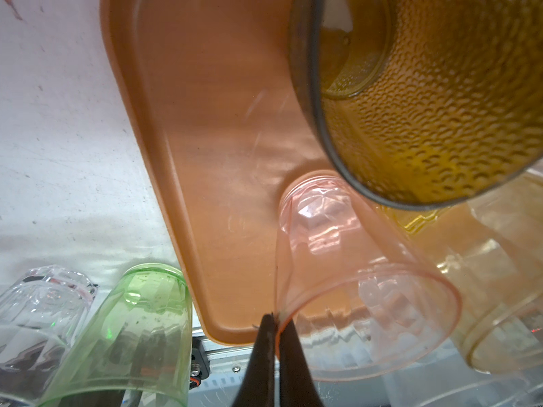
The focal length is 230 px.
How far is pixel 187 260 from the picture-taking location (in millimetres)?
168

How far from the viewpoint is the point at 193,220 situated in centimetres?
15.4

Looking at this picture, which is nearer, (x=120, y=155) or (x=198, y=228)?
(x=120, y=155)

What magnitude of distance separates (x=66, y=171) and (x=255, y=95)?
0.113m

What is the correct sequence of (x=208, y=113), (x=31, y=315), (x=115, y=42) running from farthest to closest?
(x=31, y=315) → (x=208, y=113) → (x=115, y=42)

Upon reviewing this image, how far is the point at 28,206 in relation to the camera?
0.452 ft

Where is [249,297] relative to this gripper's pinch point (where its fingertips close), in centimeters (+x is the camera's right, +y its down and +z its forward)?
(-2.0, 2.9, 11.2)

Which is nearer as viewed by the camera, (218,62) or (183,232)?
(218,62)

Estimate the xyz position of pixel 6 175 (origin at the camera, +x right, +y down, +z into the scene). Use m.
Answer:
(-0.144, -0.014, 0.126)

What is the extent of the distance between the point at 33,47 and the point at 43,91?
17 millimetres

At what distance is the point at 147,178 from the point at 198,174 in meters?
0.030

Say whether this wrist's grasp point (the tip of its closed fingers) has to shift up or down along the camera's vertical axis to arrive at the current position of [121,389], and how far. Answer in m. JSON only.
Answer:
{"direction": "down", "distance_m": 0.035}

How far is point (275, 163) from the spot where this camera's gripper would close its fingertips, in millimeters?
84

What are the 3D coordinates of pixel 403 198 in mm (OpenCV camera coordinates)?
(36, -1, 61)

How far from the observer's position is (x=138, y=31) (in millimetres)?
96

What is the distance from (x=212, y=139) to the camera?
0.125m

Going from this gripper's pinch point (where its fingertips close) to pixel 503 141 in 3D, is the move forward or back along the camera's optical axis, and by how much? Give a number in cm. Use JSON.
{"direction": "back", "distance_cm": 3.1}

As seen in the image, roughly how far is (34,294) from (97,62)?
0.143 metres

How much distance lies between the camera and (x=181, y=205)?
14.5 centimetres

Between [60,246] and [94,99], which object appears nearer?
[94,99]

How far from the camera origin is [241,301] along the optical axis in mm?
209

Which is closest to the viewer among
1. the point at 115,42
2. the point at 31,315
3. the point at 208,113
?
the point at 115,42

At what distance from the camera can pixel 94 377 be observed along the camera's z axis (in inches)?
4.43

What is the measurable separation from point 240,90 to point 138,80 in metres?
0.046

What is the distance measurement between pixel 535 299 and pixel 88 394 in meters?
0.194

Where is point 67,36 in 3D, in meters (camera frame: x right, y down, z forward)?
(-0.087, -0.067, 0.098)

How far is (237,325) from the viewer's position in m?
0.230
